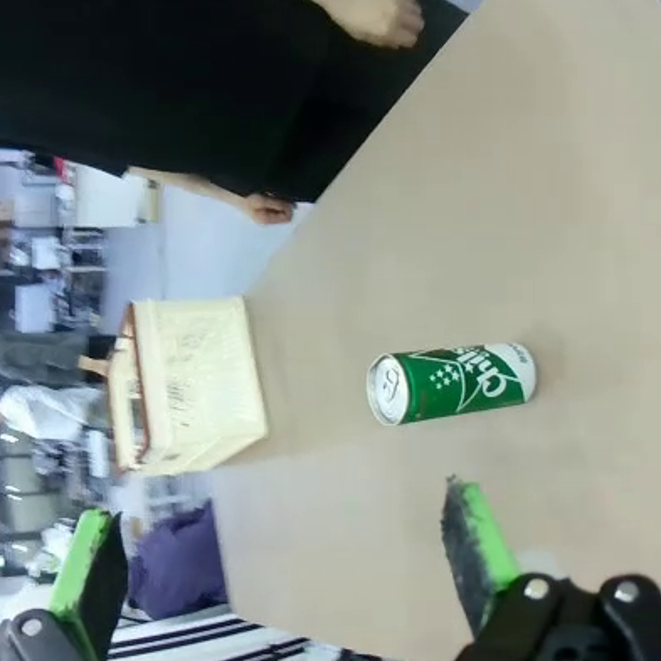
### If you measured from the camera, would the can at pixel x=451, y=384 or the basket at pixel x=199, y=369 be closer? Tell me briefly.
The can sits closer.

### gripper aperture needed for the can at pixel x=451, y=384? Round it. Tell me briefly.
Best guess: 0.05 meters.

